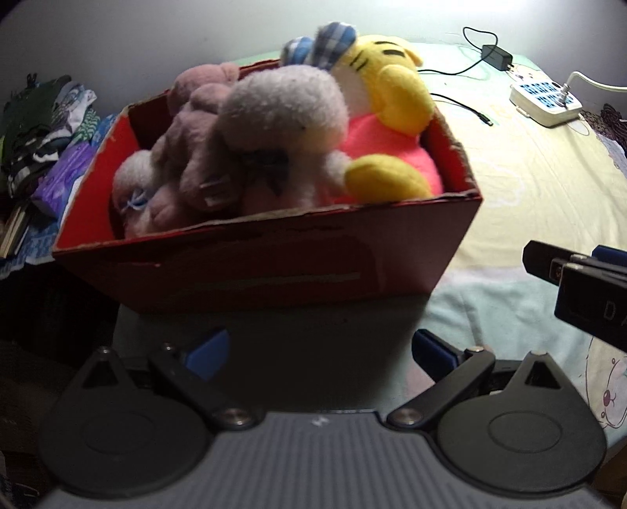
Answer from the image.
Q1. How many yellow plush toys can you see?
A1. Just one

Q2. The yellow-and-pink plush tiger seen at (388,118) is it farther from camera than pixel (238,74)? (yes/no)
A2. no

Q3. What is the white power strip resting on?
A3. A pale, patterned cloth or sheet

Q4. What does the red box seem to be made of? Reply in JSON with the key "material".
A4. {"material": "cardboard"}

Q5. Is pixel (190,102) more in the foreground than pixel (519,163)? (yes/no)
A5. yes

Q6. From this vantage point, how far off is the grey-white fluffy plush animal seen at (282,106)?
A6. around 13.4 centimetres

